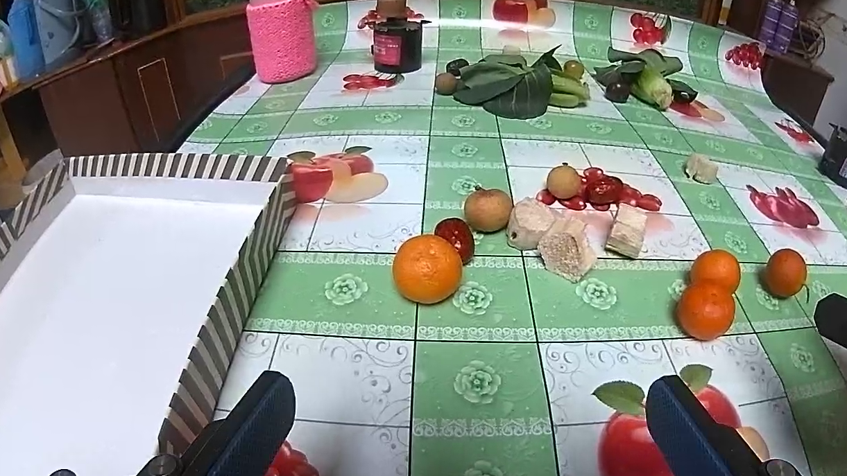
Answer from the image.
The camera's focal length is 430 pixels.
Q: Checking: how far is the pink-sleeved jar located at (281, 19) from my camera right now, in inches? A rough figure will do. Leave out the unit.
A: 15
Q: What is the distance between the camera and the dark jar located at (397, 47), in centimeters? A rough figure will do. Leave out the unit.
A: 43
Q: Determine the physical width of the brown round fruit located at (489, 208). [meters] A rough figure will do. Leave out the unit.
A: 0.03
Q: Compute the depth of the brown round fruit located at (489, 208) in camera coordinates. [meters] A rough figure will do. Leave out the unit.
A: 0.24
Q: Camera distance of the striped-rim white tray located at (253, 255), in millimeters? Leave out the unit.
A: 196
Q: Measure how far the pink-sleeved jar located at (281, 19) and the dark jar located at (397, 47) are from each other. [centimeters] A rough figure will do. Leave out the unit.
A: 14
